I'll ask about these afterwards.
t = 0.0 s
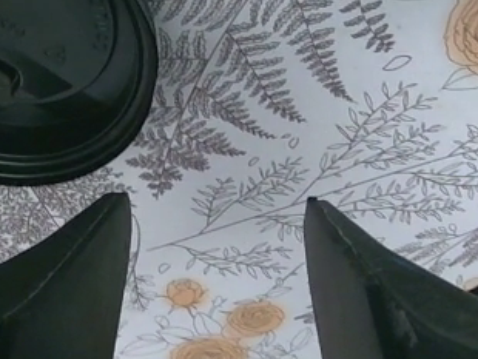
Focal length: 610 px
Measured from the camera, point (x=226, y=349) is 31.3 cm away.
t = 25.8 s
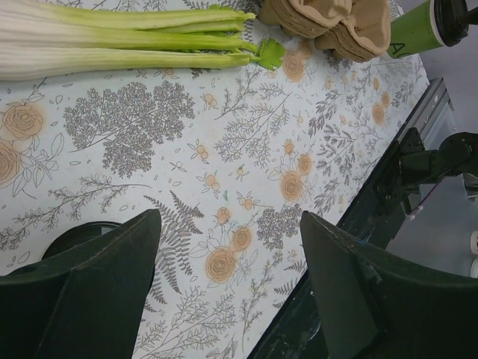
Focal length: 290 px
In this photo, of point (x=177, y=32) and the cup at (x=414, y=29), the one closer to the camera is point (x=177, y=32).
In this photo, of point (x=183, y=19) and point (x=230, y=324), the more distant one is point (x=230, y=324).
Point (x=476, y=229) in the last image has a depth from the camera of 78.9 cm.
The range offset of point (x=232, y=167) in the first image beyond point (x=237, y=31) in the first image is 4.0 cm.
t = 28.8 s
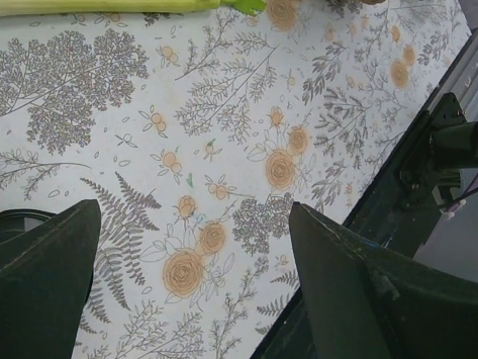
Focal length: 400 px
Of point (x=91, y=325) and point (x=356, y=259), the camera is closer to point (x=356, y=259).
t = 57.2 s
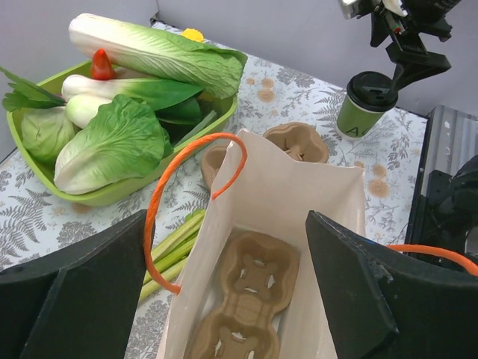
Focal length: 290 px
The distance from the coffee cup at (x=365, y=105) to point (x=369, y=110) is 1.2 cm.
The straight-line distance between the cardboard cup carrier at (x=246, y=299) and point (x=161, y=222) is 19.0 cm.
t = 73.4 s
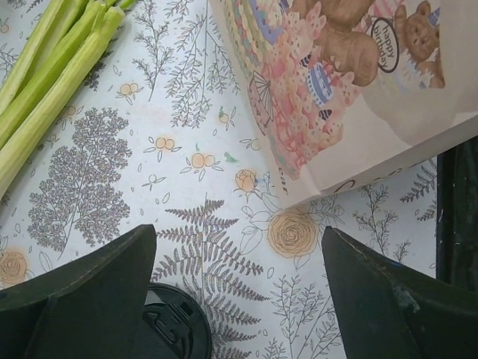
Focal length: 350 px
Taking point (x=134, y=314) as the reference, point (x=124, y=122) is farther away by 18.8 cm.
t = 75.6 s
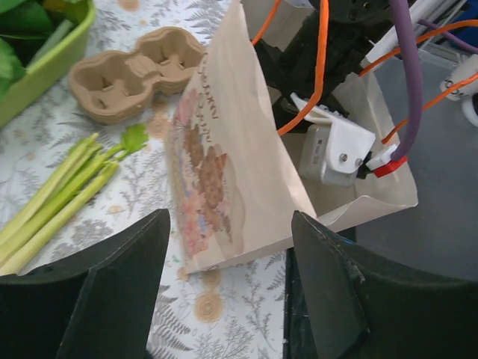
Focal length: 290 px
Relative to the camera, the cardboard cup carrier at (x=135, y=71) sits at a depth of 44.1 cm.
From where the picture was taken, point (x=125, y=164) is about 44.8 cm away.
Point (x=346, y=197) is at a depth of 29.5 cm.
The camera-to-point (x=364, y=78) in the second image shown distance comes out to 51.4 cm.
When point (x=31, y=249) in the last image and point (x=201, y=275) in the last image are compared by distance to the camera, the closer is point (x=31, y=249) in the last image.
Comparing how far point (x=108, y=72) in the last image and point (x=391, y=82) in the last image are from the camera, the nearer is point (x=108, y=72) in the last image.
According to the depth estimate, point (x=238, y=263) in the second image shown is 35.4 cm from the camera.
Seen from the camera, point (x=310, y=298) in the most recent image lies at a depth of 11.5 cm.
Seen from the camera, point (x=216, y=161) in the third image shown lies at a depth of 36.8 cm.
